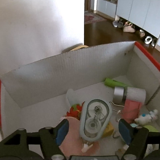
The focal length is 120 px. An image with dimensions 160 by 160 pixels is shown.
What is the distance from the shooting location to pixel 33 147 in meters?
0.203

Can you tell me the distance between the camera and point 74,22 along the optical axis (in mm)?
1022

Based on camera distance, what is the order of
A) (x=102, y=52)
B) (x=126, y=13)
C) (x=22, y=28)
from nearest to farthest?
(x=102, y=52) → (x=22, y=28) → (x=126, y=13)

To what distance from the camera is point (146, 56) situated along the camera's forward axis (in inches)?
8.32

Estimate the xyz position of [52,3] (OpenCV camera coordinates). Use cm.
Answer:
(-22.2, -58.3, 78.9)

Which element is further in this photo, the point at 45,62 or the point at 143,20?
the point at 143,20

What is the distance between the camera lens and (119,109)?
0.816 feet

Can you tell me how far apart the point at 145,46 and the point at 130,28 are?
465mm

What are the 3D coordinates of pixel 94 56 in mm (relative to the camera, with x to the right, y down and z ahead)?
(28, -44, 231)

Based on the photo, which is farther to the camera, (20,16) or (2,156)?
(20,16)

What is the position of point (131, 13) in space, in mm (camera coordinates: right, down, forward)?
(843, -1175, 1781)

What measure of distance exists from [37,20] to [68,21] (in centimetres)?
27.3

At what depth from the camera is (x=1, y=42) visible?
2.529 feet

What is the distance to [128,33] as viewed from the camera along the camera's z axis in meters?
1.976

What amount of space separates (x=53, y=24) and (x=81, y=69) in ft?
2.764

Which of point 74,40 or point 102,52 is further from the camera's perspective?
point 74,40

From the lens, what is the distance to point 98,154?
7.48 inches

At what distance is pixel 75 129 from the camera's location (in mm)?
181

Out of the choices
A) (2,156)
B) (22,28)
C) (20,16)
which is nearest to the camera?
(2,156)

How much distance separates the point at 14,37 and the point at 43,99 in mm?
786

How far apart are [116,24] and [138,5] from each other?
1.997 ft

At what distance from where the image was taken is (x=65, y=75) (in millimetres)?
238

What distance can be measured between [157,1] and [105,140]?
75.90 inches
